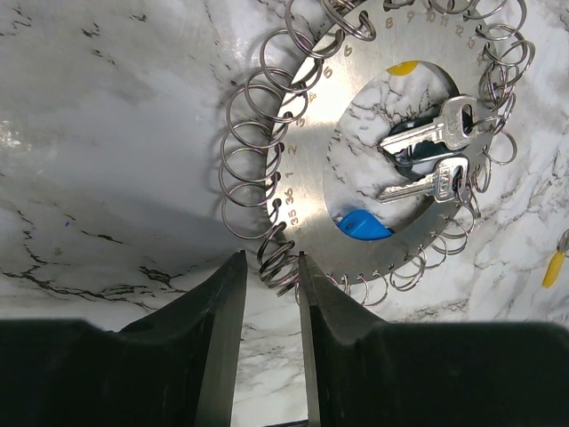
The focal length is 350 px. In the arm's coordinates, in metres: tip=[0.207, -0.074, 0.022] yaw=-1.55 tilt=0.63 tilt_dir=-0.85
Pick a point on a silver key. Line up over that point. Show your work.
Silver key: at (436, 184)
Where the gripper would land: (263, 252)
Error right in the picture ≈ 0.098 m
Error up in the picture ≈ 0.015 m
Picture right, in the arm's axes = (cos(yaw), sin(yaw)) = (cos(-1.55), sin(-1.55)) = (0.021, -1.000)
Picture up, in the arm's axes = (-sin(yaw), cos(yaw)) = (1.000, 0.021)
Move = error right * picture right + error up * picture up = 0.098 * (0.021, -1.000) + 0.015 * (1.000, 0.021) = (0.017, -0.098) m
New position = tip + move = (0.207, -0.074) + (0.017, -0.098) = (0.224, -0.172) m
Distance to move = sqrt(0.017^2 + (-0.098)^2) = 0.099 m
Lined up before moving (within 0.02 m)? 0.099 >= 0.02, so no
